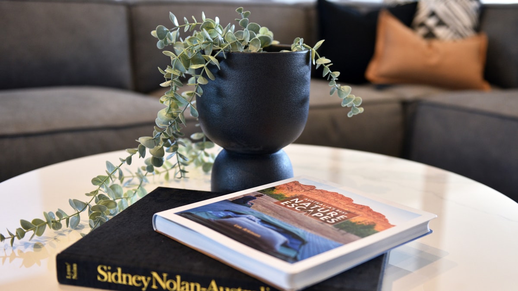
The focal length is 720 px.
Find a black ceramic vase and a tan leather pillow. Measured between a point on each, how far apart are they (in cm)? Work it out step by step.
Black ceramic vase: pixel (255, 116), depth: about 99.2 cm
Tan leather pillow: pixel (426, 58), depth: about 246.0 cm
Offset in the image plane: about 62.9 cm
Depth offset = 246.0 - 99.2 = 146.8 cm
Distance = sqrt(offset in the image plane^2 + depth offset^2) = sqrt(62.9^2 + 146.8^2) = 159.7 cm
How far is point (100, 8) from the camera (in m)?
2.29
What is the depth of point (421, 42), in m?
2.48
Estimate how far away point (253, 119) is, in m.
0.99
